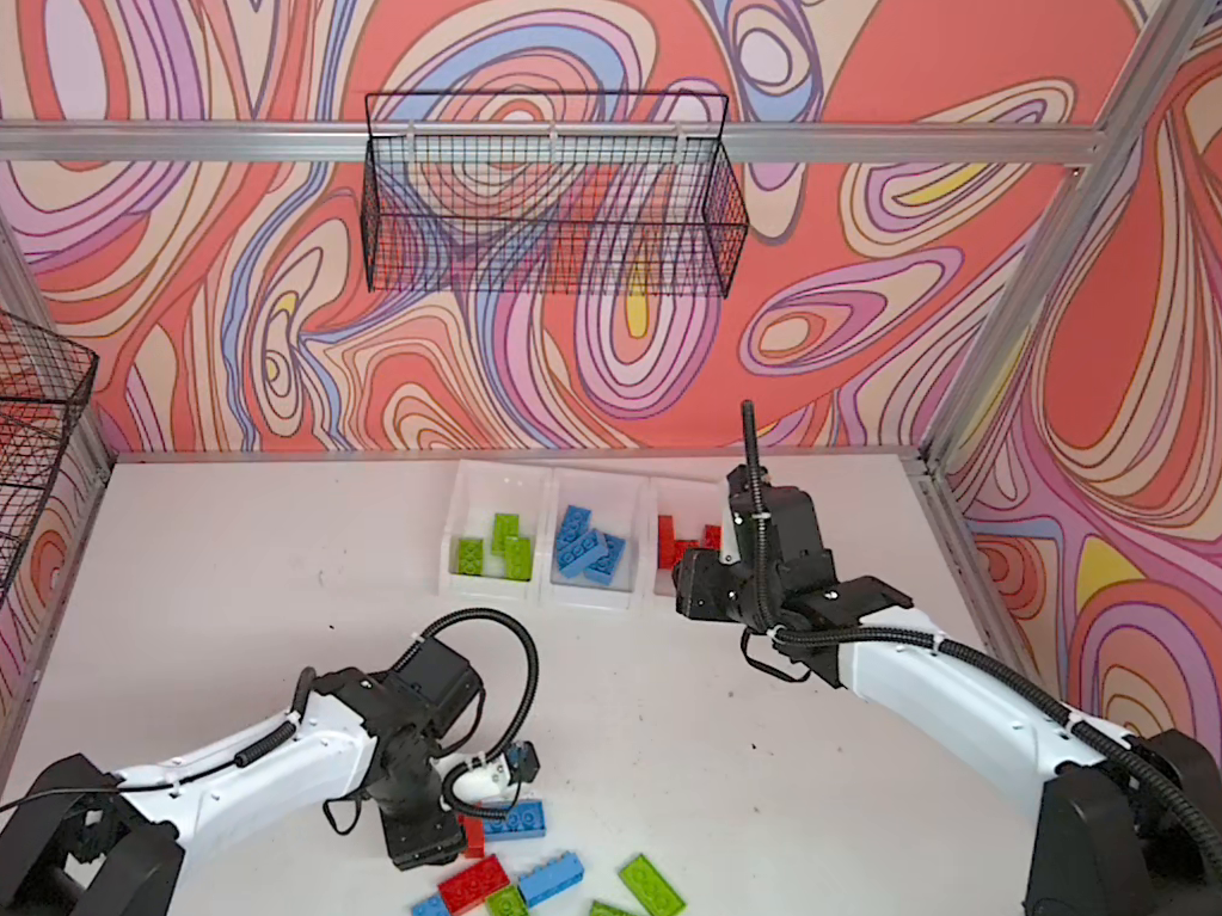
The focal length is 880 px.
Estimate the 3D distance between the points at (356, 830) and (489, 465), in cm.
55.4
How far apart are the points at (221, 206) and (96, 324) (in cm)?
24.5
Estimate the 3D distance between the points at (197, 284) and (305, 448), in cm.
27.9
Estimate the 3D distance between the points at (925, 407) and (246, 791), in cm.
110.5
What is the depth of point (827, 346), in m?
1.17
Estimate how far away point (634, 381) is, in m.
1.21
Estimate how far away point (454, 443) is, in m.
1.27
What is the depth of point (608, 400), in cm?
122.4
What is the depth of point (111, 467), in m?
1.24
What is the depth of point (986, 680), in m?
0.55
